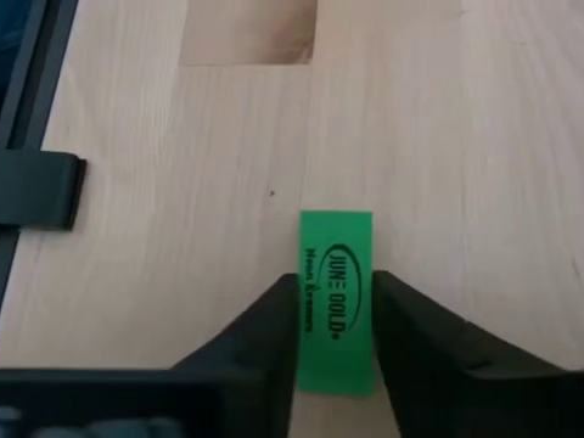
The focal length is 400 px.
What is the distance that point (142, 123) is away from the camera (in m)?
0.122

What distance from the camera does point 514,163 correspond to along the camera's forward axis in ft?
0.345

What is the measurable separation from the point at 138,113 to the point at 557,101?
0.400ft

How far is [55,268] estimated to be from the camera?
0.379 ft

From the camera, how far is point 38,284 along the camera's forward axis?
115mm

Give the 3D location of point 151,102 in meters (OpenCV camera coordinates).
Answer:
(-0.044, -0.036, 0.123)

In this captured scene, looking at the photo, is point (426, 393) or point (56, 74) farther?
point (56, 74)

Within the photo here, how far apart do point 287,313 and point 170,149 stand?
0.066m

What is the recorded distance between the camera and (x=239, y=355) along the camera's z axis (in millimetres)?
62

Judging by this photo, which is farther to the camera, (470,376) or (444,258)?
(444,258)

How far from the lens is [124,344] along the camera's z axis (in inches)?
4.26

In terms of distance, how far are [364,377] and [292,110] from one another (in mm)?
76

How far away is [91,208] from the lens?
0.118m

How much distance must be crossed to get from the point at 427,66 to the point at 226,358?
9.8cm

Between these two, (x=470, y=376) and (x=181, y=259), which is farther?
(x=181, y=259)

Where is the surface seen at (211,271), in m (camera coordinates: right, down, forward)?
(-0.022, 0.015, 0.109)

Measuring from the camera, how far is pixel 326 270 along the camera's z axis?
9.9 cm

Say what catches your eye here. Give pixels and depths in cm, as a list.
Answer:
- printed green block (335, 299): 9.7 cm
- table (476, 146): 10.7 cm
